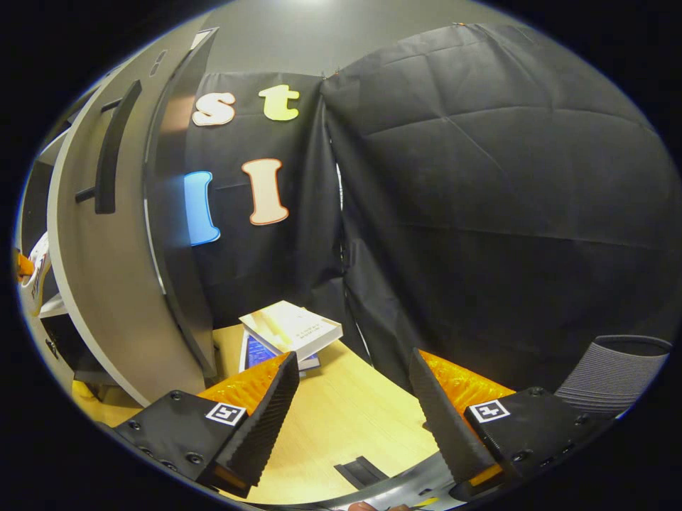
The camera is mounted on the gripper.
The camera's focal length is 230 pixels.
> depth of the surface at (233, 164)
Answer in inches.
28.3 inches
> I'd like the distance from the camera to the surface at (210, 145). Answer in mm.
647 millimeters
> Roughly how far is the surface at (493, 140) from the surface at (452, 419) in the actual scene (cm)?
60.5 centimeters
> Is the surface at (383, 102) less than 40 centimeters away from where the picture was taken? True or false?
false
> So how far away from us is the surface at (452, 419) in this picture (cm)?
5.8 centimeters
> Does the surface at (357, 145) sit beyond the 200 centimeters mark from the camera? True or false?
false
